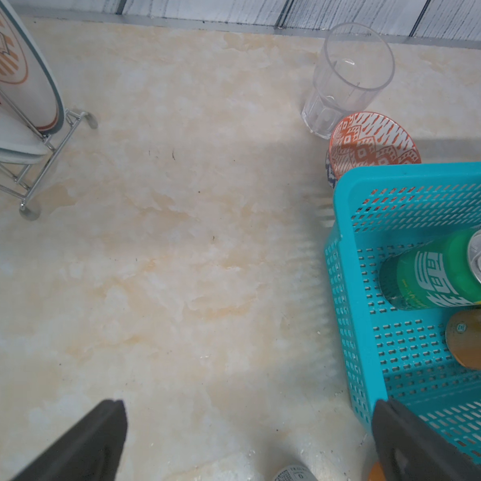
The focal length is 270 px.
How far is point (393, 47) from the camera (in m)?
0.425
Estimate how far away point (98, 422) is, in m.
0.078
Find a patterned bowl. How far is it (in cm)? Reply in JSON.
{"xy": [369, 141], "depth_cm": 33.6}
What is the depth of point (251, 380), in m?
0.283
